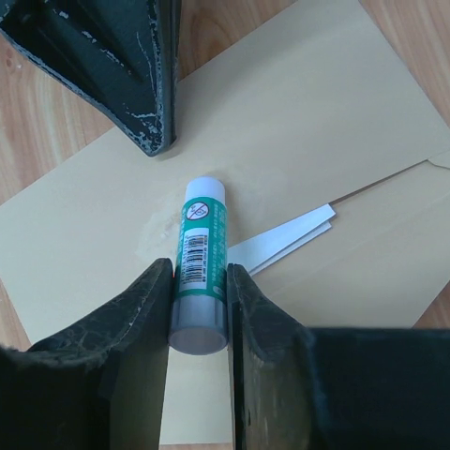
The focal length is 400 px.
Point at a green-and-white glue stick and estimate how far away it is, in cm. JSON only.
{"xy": [198, 325], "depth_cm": 12.3}
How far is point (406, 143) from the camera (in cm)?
17.3
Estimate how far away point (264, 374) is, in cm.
4.5
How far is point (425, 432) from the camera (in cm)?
2.9
